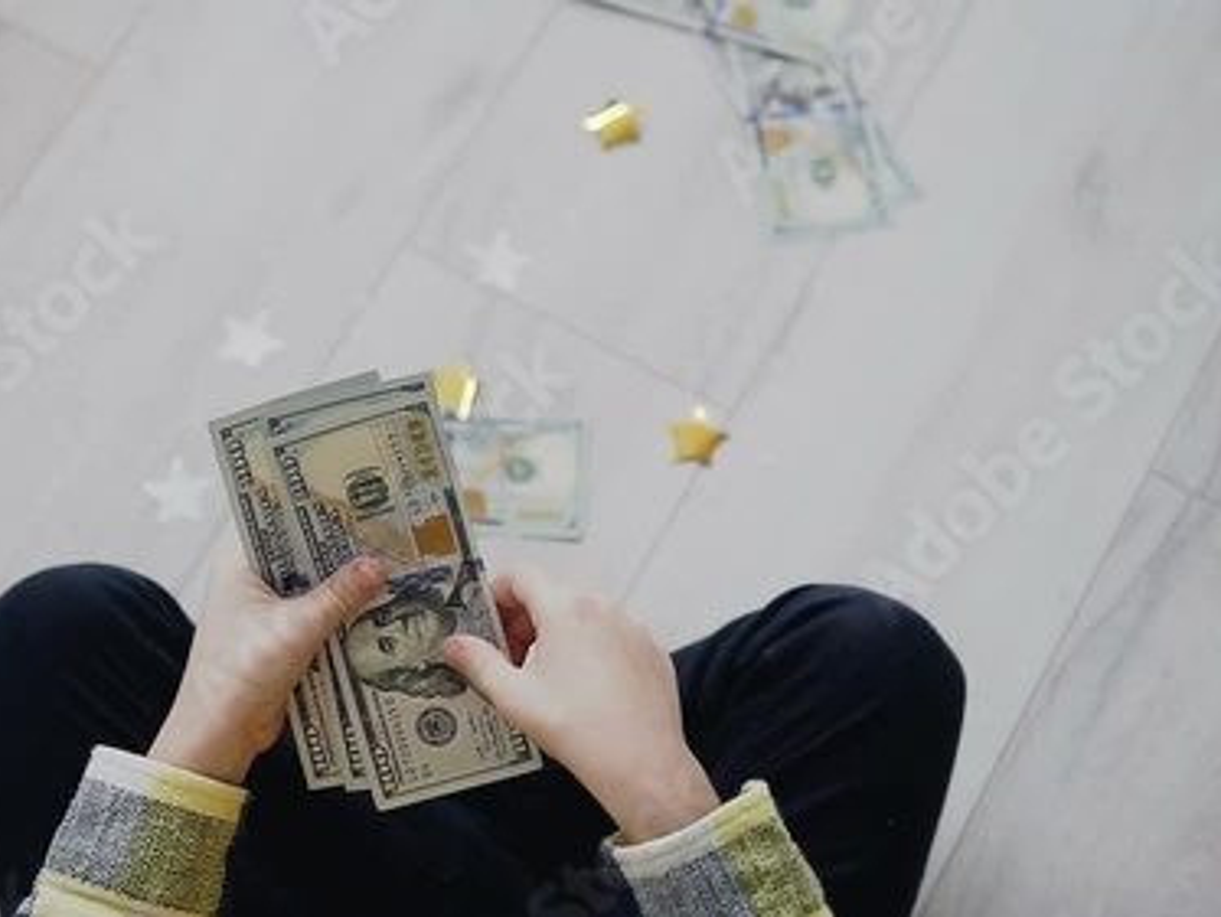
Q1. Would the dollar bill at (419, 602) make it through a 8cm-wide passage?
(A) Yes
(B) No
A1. (A)

